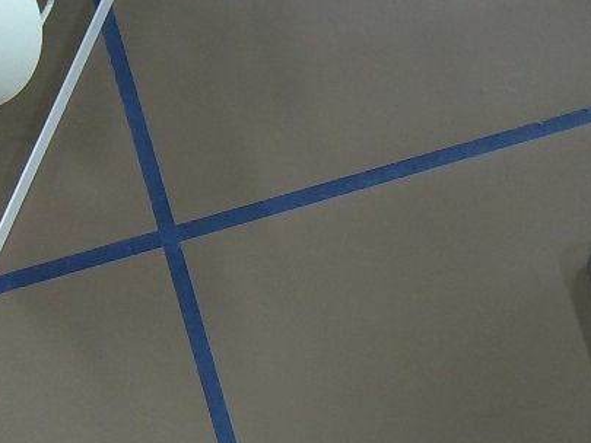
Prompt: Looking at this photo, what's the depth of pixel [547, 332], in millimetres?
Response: From where the picture was taken, pixel [547, 332] is about 399 mm away.

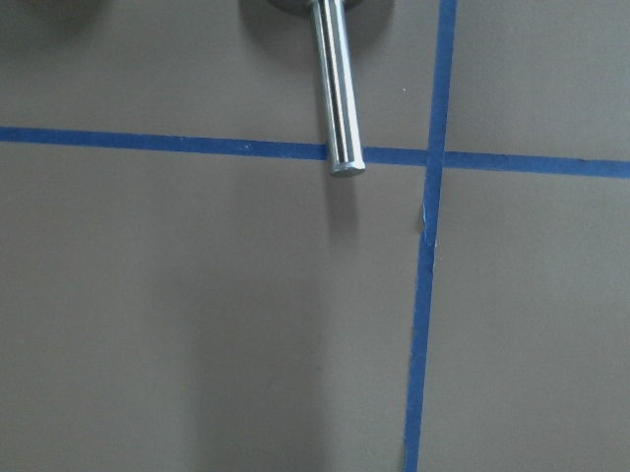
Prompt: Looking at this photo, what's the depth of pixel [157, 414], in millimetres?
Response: From where the picture was taken, pixel [157, 414] is about 301 mm away.

